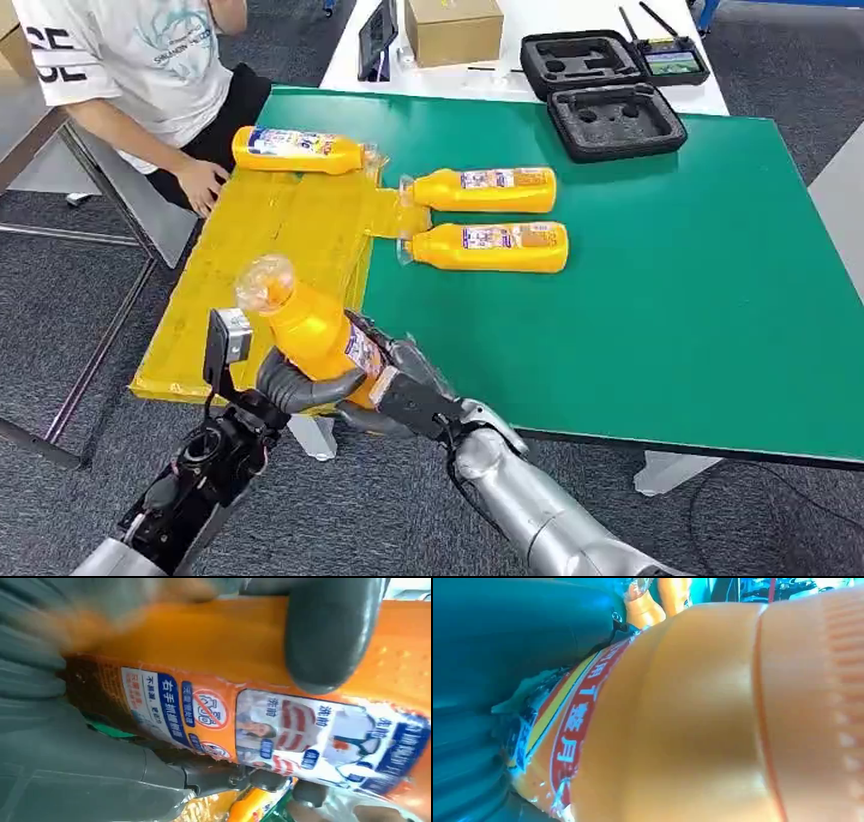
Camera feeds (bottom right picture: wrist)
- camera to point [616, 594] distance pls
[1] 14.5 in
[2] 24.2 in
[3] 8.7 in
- 1
